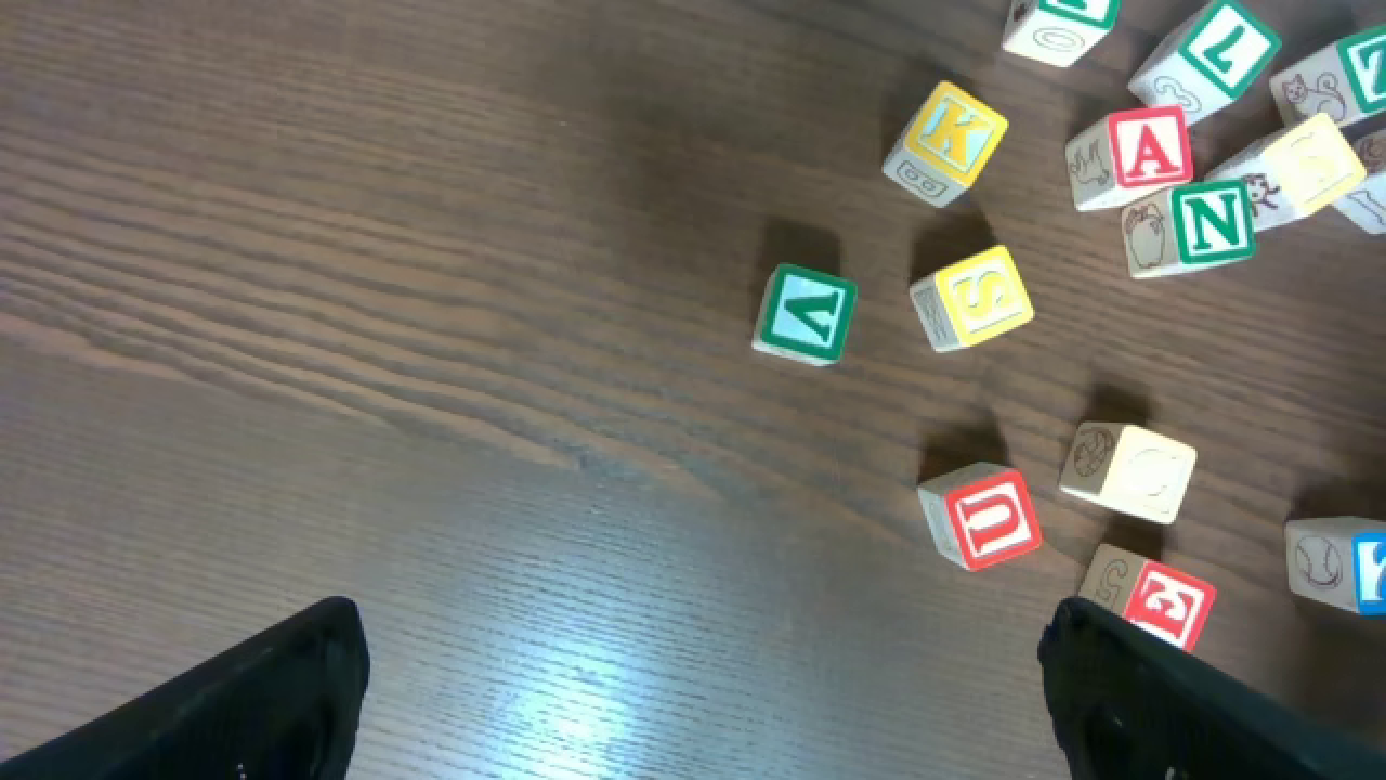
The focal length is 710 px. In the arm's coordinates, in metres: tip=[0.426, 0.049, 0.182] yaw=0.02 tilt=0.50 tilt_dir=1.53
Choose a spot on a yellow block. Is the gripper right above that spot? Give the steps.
Yellow block: pixel (956, 133)
Spot straight below the gripper: (678, 497)
Offset right in the image ≈ 0.101 m
Offset up in the image ≈ 0.138 m
Image right, in the arm's axes = (cos(yaw), sin(yaw)) = (cos(0.02), sin(0.02)) = (1.000, 0.020)
Image up, in the arm's axes = (-sin(yaw), cos(yaw)) = (-0.020, 1.000)
Move = offset right * image right + offset up * image up = 0.101 * (1.000, 0.020) + 0.138 * (-0.020, 1.000) = (0.098, 0.140) m
New position = tip + move = (0.426, 0.049) + (0.098, 0.140) = (0.524, 0.189) m
Length of the move = sqrt(0.098^2 + 0.140^2) = 0.171 m
Lined up (within 0.02 m)? 0.171 >= 0.02, so no
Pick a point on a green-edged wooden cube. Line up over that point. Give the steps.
Green-edged wooden cube: pixel (811, 300)
Spot straight below the gripper: (678, 497)
Offset right in the image ≈ 0.047 m
Offset up in the image ≈ 0.075 m
Image right, in the arm's axes = (cos(yaw), sin(yaw)) = (cos(0.02), sin(0.02)) = (1.000, 0.020)
Image up, in the arm's axes = (-sin(yaw), cos(yaw)) = (-0.020, 1.000)
Move = offset right * image right + offset up * image up = 0.047 * (1.000, 0.020) + 0.075 * (-0.020, 1.000) = (0.045, 0.076) m
New position = tip + move = (0.426, 0.049) + (0.045, 0.076) = (0.471, 0.125) m
Length of the move = sqrt(0.045^2 + 0.076^2) = 0.088 m
Lined up already (within 0.02 m)? 0.088 >= 0.02, so no
